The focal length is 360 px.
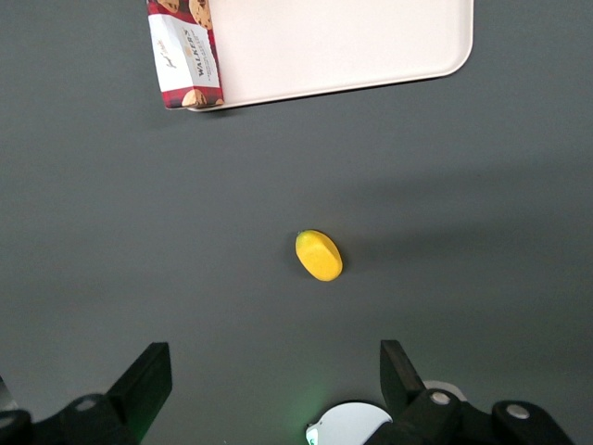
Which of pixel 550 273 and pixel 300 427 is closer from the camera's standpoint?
pixel 550 273

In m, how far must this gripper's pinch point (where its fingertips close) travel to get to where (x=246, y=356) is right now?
0.48

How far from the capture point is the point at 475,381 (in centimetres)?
59.5

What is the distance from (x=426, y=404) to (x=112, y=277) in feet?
1.91

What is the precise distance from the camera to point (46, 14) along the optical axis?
1.445ft

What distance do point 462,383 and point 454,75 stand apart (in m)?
0.48

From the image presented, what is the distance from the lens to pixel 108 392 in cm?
11.6

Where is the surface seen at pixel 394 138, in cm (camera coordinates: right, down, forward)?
(12.3, -11.5, 46.5)

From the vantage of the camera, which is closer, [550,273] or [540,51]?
[540,51]

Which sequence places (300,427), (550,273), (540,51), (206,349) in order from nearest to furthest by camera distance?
(540,51)
(550,273)
(206,349)
(300,427)

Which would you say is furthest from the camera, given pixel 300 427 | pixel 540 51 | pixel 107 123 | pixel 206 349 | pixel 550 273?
pixel 300 427

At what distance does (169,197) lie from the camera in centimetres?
51.7

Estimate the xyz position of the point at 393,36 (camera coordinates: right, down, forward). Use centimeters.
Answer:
(11.1, -22.4, 42.0)

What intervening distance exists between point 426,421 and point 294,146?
41.8 centimetres

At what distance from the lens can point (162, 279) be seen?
1.864ft

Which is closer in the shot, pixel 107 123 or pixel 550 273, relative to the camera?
pixel 107 123

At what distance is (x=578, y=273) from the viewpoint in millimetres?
513

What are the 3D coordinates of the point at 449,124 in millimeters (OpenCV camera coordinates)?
(191, -130, 453)

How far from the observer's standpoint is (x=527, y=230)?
0.49 metres

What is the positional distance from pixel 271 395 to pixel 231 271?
0.25 metres

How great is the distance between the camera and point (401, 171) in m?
0.48

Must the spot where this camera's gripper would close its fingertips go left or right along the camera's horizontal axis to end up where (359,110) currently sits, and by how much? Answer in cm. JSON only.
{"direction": "right", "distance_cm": 8.9}

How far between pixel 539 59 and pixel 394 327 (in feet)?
1.34

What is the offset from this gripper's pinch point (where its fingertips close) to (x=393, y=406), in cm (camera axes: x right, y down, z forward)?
(4.5, 1.1, -3.7)

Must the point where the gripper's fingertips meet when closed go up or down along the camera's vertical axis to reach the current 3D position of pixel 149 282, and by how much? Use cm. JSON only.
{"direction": "down", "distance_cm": 3.5}

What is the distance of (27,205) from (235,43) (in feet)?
1.30

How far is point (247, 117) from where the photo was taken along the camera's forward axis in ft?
1.54
